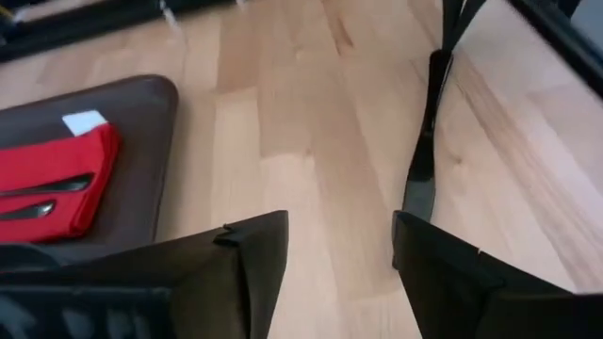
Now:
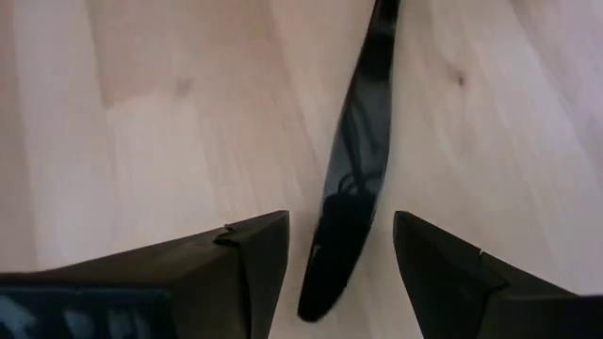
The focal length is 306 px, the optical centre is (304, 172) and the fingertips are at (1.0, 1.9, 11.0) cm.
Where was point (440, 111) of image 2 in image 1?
[449, 179]
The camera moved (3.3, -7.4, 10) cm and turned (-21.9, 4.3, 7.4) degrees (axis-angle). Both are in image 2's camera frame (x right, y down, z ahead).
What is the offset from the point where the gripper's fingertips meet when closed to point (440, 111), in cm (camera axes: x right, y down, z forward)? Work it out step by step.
In image 1: (449, 179)
Lens distortion: small
Without the rotation = (449, 179) rotated by (21.9, -4.3, -7.4) degrees = (424, 40)
Disparity in y = 40 - 111 = -71 px
Pixels from centre = 40 - 172 = -132 px
Depth = (focal length * move down - pixels from centre * move ahead) / disparity = (306 * (-7.4) - (-132) * 10) / (-71) = (-2264.4 - (-1320)) / (-71) = -944.4 / (-71) = 13.3 cm
Right of the camera = (x - centre x) * depth / focal length = (440 - 304) * 13.3 / 306 = 5.9 cm
Down from the camera = (y - centre y) * depth / focal length = (111 - 172) * 13.3 / 306 = -2.7 cm
From the fingertips = (right, down, depth) - fingertips = (5.9, -2.7, 13.3) - (1.0, 1.9, 11.0) = (4.9, -4.6, 2.3) cm
If I closed now, would that point be between the fingertips? no
